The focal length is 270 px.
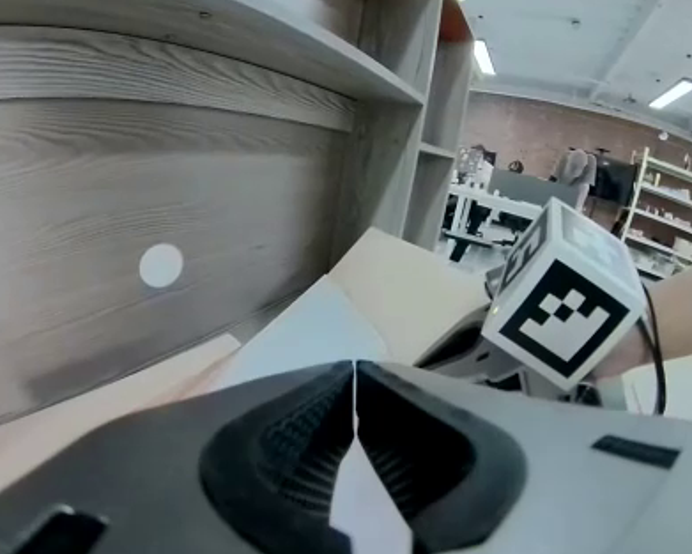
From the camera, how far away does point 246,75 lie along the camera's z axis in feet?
0.725

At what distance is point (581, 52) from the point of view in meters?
1.940

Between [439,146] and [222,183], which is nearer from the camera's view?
[222,183]

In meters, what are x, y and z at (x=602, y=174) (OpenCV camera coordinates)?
(4.044, -1.462, 2.957)

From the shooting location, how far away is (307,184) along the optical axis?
0.390 metres

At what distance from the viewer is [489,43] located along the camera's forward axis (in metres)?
2.627

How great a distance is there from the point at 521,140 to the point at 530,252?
17.802ft

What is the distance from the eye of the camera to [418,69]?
0.998ft

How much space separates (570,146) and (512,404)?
5.546 m

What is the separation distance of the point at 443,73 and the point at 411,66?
26.3 cm

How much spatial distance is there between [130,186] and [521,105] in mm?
5671

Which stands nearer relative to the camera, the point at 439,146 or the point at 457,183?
the point at 439,146

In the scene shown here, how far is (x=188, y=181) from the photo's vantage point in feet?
0.802

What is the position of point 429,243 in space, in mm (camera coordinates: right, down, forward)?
(212, -83, 656)

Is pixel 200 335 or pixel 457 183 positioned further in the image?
pixel 457 183

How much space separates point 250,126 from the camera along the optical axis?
0.887 feet

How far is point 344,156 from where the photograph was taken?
1.393 ft
